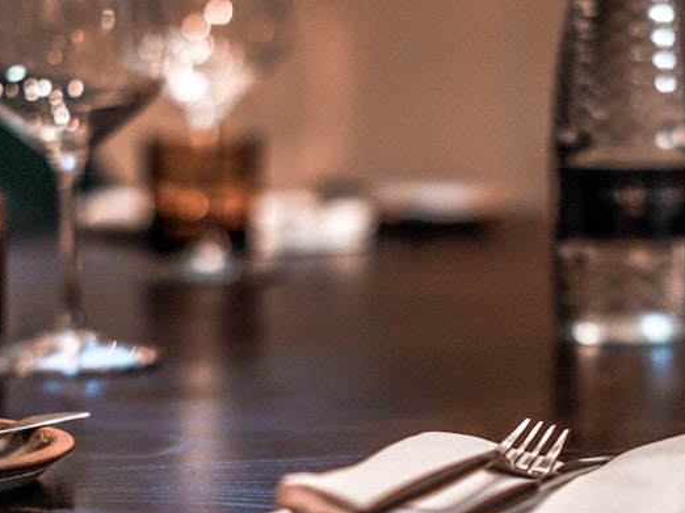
<question>Straight-line distance, the place setting at (x=499, y=508) to the stainless steel fork at (x=491, y=459)? [cm] A rough figure will do.</question>
<answer>About 6cm</answer>
